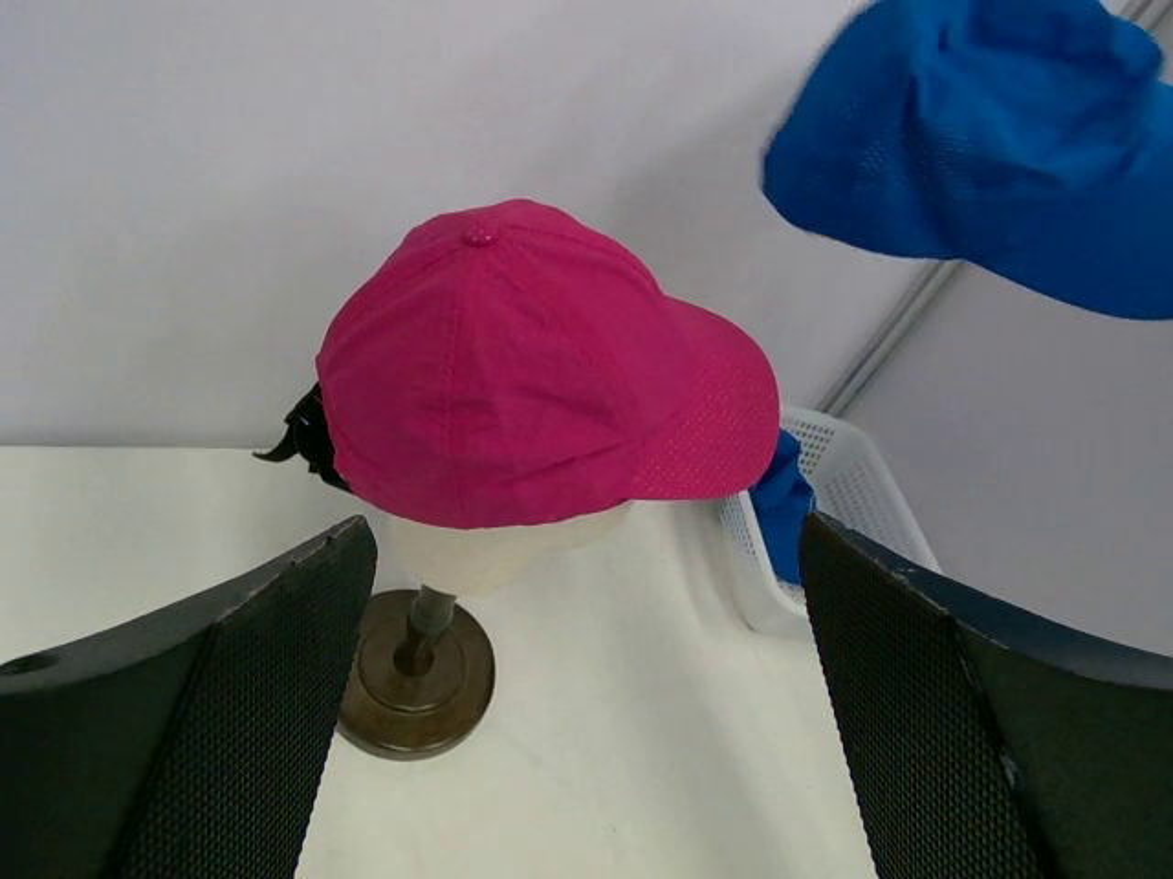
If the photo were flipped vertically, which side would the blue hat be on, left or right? Right.
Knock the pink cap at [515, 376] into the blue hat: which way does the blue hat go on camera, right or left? Right.
